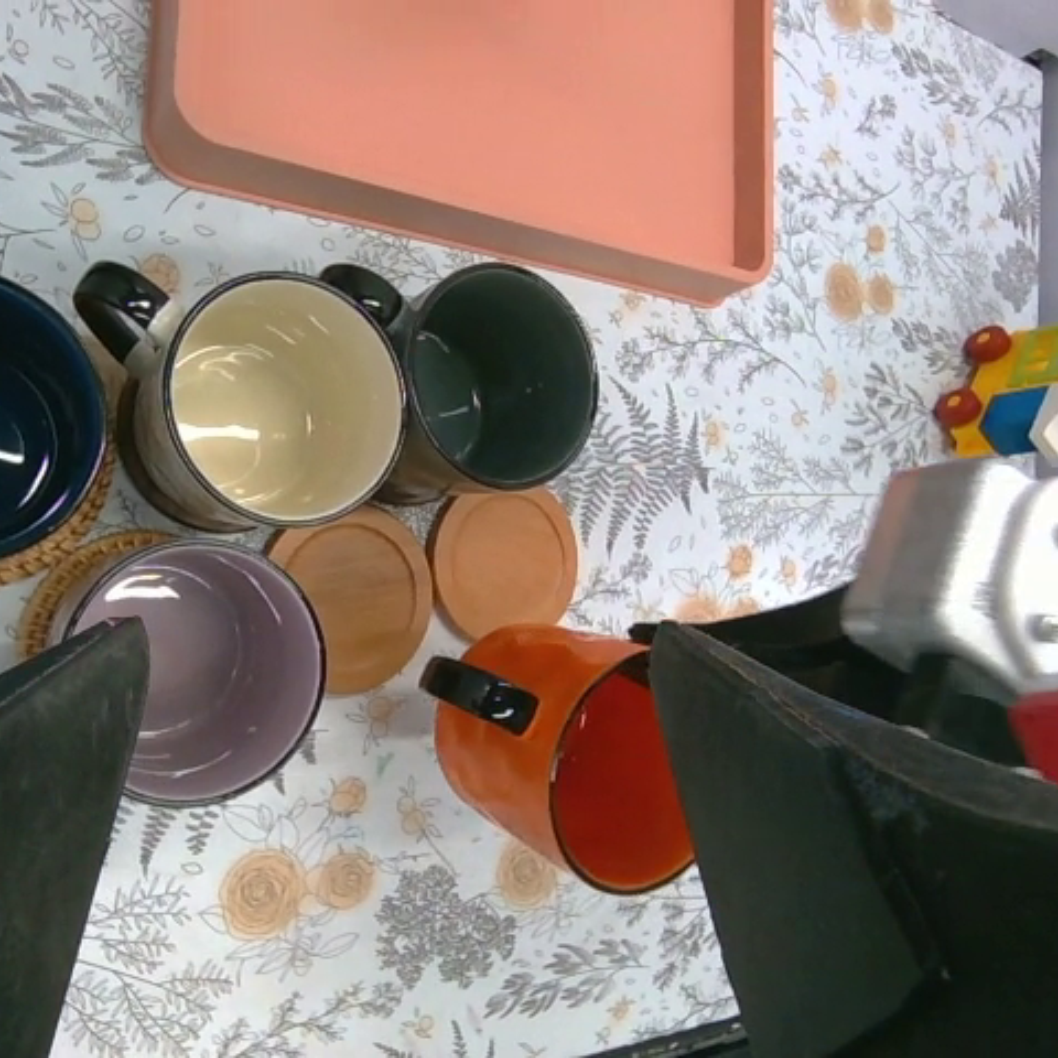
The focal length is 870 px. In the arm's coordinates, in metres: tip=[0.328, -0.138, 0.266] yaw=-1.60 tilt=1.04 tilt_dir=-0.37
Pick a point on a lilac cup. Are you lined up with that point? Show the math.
Lilac cup: at (232, 627)
Where the gripper would land, going straight down: (118, 613)
Error right in the picture ≈ 0.043 m
Error up in the picture ≈ -0.006 m
Picture right, in the arm's axes = (cos(yaw), sin(yaw)) = (cos(-1.60), sin(-1.60)) = (-0.029, -1.000)
Picture up, in the arm's axes = (-sin(yaw), cos(yaw)) = (1.000, -0.029)
Move = error right * picture right + error up * picture up = 0.043 * (-0.029, -1.000) + (-0.006) * (1.000, -0.029) = (-0.007, -0.043) m
New position = tip + move = (0.328, -0.138) + (-0.007, -0.043) = (0.321, -0.181) m
Distance to move = sqrt((-0.007)^2 + (-0.043)^2) = 0.044 m
Lined up (within 0.02 m)? 0.044 >= 0.02, so no
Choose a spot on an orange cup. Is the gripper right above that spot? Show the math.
Orange cup: at (549, 743)
Where the gripper would land, going straight down: (118, 613)
Error right in the picture ≈ 0.109 m
Error up in the picture ≈ -0.040 m
Picture right, in the arm's axes = (cos(yaw), sin(yaw)) = (cos(-1.60), sin(-1.60)) = (-0.029, -1.000)
Picture up, in the arm's axes = (-sin(yaw), cos(yaw)) = (1.000, -0.029)
Move = error right * picture right + error up * picture up = 0.109 * (-0.029, -1.000) + (-0.040) * (1.000, -0.029) = (-0.043, -0.108) m
New position = tip + move = (0.328, -0.138) + (-0.043, -0.108) = (0.285, -0.246) m
Distance to move = sqrt((-0.043)^2 + (-0.108)^2) = 0.116 m
Lined up (within 0.02 m)? 0.116 >= 0.02, so no
